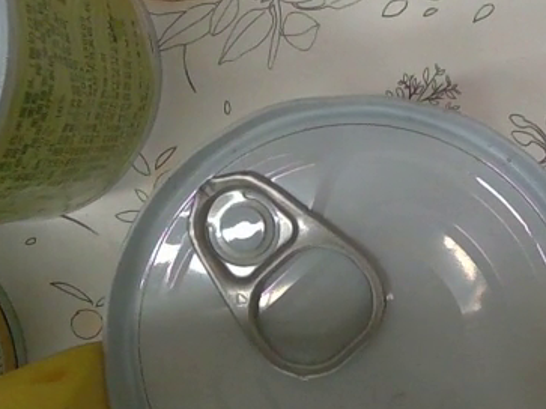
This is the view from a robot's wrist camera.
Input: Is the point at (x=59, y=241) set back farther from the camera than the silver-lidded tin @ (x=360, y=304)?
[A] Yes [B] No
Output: A
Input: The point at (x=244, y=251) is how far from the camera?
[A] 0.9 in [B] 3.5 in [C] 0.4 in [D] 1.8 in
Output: B
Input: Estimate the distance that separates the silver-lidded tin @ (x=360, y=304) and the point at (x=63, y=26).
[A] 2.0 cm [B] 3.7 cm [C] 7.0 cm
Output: C
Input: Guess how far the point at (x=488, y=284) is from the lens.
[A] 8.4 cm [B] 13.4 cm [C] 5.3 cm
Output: A
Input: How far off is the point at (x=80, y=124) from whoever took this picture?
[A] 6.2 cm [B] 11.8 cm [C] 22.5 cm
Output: B
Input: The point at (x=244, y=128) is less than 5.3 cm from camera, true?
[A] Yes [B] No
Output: B
